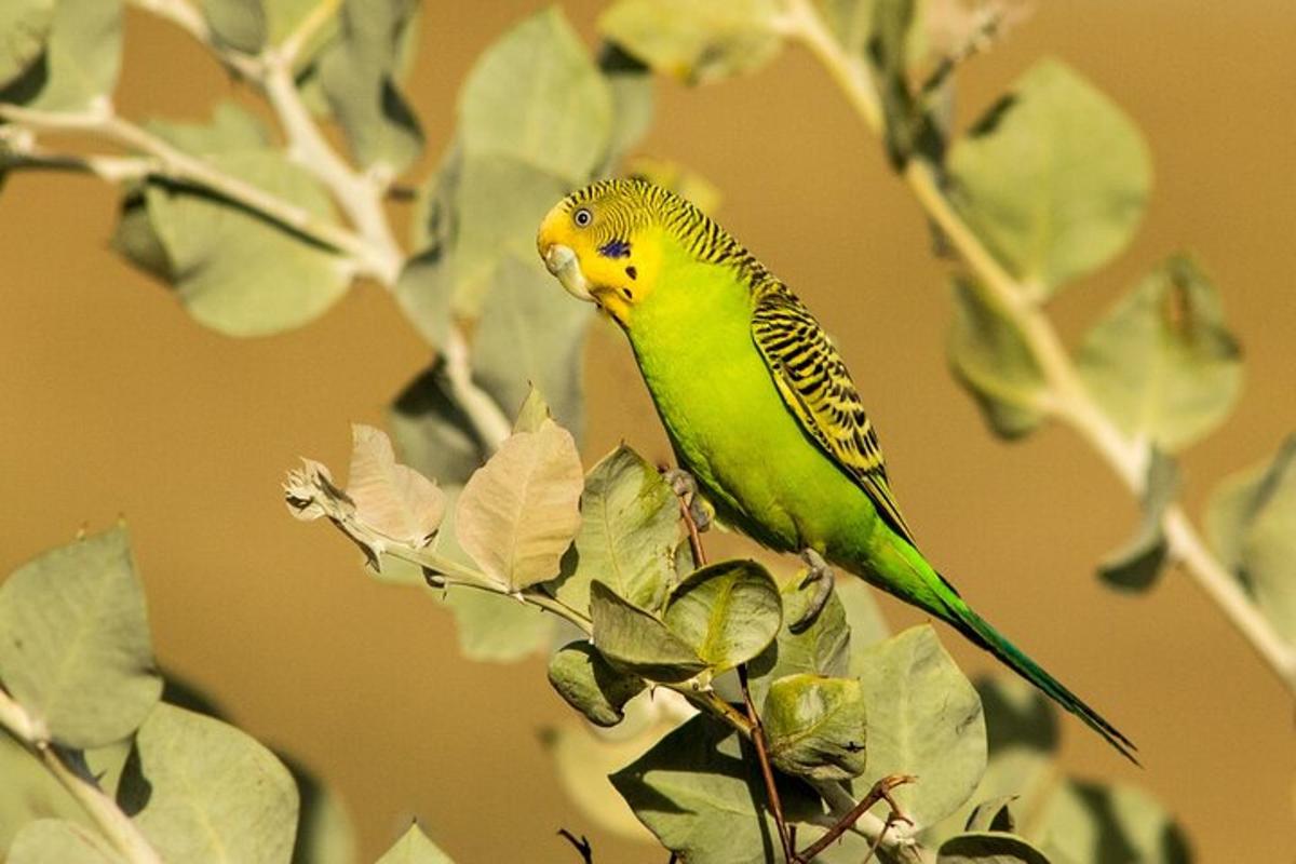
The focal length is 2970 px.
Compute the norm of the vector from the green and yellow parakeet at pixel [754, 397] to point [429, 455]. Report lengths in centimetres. 7.7 cm
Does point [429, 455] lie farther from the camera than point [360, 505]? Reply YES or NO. YES
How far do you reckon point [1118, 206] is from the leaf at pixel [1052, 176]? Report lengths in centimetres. 2.1 cm
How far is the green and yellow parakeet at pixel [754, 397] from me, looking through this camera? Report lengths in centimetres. 68.5 cm
